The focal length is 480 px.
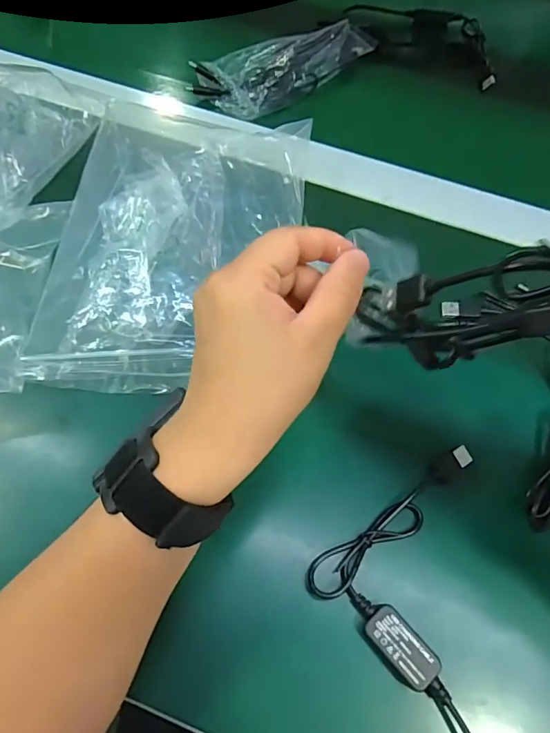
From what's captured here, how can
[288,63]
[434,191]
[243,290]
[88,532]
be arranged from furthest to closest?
1. [288,63]
2. [434,191]
3. [88,532]
4. [243,290]

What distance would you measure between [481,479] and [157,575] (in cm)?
20.9

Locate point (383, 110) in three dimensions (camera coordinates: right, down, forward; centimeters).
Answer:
(13.0, -30.8, 57.4)

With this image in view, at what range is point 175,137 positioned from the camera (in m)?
0.407

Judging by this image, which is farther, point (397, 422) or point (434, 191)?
point (434, 191)

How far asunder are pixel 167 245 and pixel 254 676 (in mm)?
295

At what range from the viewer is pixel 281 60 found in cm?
48.1

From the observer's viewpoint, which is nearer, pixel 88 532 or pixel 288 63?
pixel 88 532

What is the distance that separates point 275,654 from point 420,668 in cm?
8.3

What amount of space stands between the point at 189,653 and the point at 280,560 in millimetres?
74

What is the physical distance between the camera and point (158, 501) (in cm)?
20.3

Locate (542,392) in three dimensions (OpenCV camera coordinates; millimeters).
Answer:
(194, 19, 347)

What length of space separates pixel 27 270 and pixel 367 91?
1.448 ft

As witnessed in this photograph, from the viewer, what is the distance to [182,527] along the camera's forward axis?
200mm

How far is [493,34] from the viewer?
70.5cm

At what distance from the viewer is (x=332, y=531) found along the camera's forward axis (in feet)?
1.027

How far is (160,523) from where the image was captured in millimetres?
200

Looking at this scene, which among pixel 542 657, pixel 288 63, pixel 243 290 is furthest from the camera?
pixel 288 63

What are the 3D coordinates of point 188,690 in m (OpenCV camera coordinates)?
(-0.048, 0.179, 0.263)

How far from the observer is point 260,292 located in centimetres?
19.6

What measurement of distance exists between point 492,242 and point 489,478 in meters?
0.213

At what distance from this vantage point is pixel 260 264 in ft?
0.645

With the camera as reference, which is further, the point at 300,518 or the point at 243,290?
the point at 300,518
